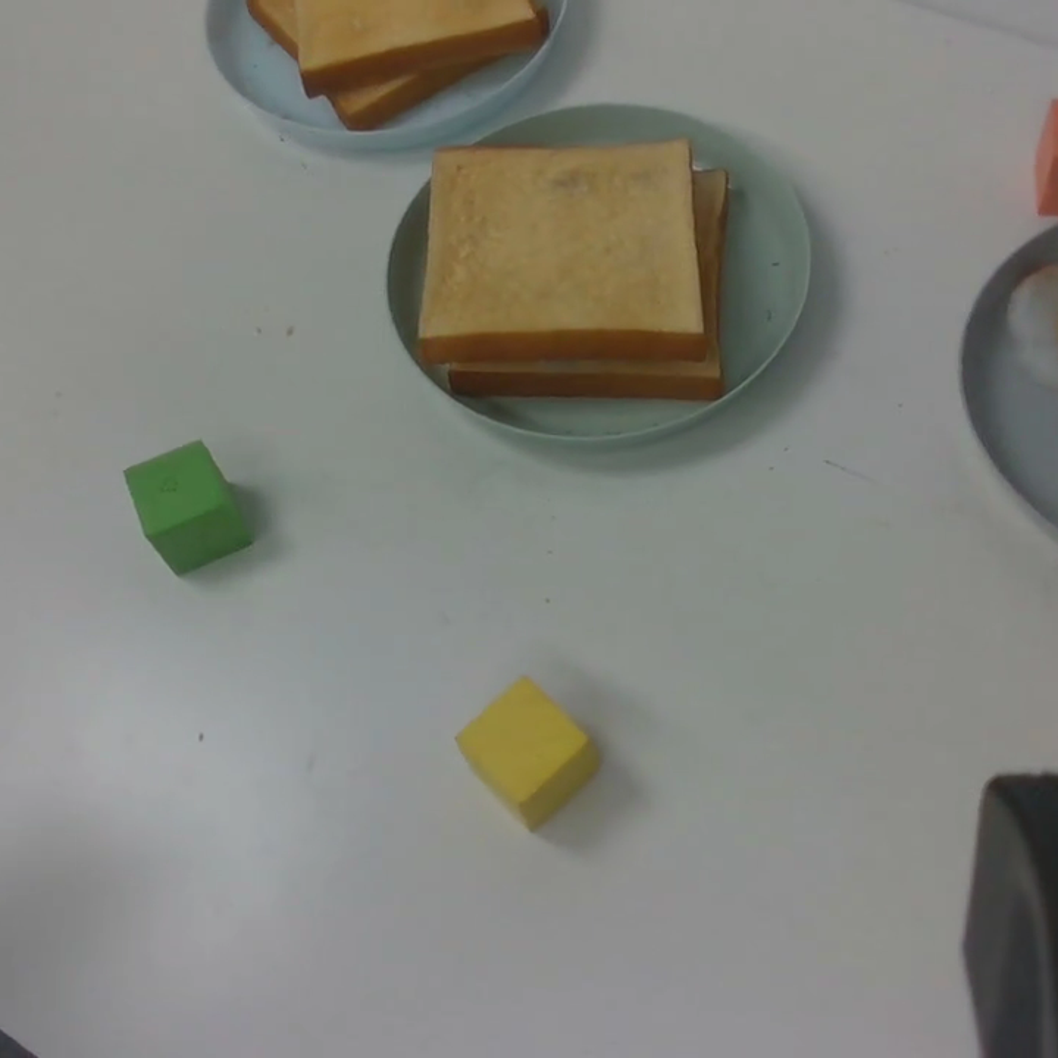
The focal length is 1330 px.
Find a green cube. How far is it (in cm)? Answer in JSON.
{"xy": [187, 507], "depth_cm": 52.7}
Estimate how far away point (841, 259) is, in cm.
59.3
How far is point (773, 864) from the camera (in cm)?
47.2
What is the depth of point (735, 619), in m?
0.517
